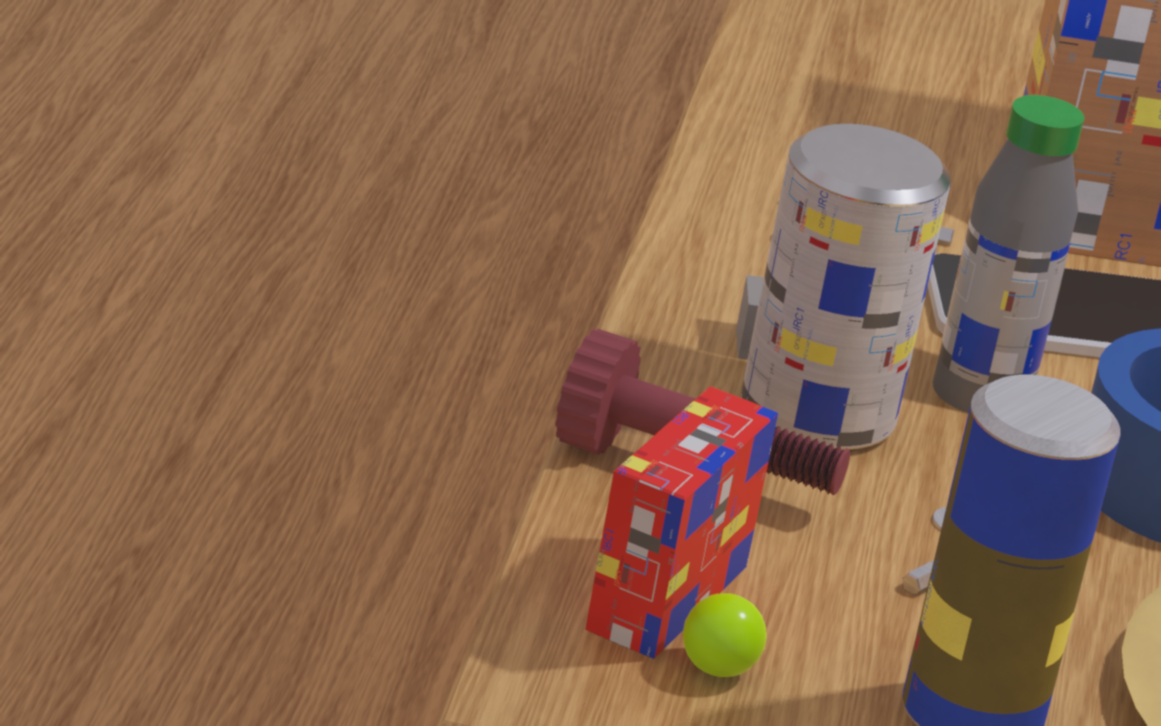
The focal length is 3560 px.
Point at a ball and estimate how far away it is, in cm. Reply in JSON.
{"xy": [724, 635], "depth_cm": 129.1}
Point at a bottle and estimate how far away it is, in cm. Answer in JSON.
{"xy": [1012, 253], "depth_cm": 147.2}
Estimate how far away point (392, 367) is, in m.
2.76
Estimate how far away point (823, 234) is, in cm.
141.5
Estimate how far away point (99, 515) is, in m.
2.52
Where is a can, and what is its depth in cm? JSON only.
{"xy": [845, 282], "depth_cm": 142.1}
